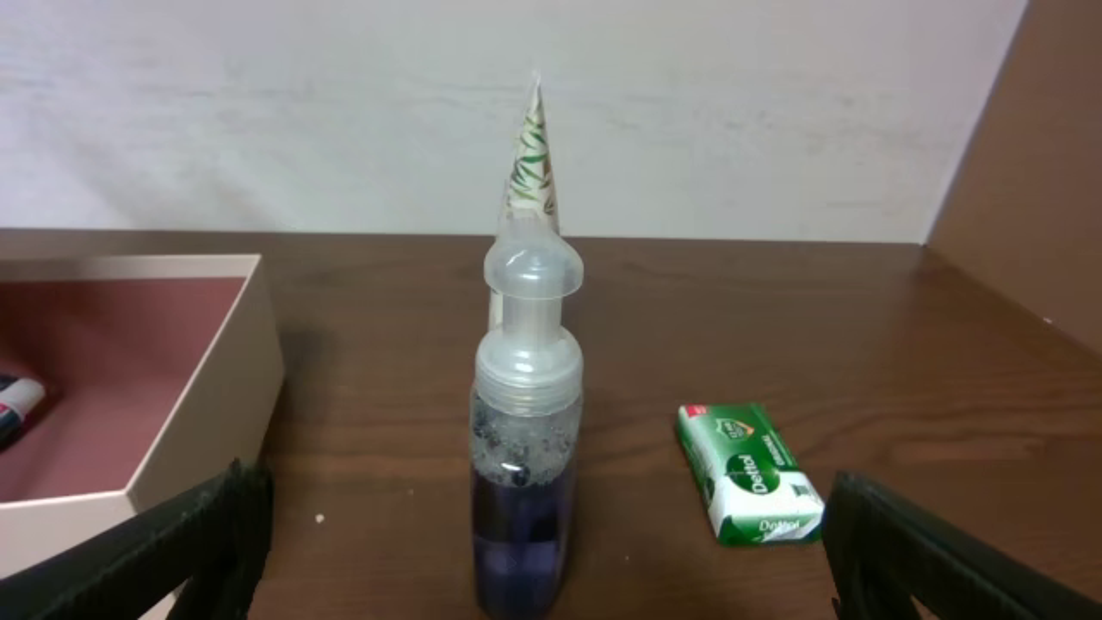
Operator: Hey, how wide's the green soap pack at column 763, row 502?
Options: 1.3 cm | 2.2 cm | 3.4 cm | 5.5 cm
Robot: 5.5 cm
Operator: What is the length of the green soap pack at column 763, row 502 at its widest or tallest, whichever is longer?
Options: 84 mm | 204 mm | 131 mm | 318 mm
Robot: 84 mm
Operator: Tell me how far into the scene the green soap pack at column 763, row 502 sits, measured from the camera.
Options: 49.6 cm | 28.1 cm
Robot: 28.1 cm
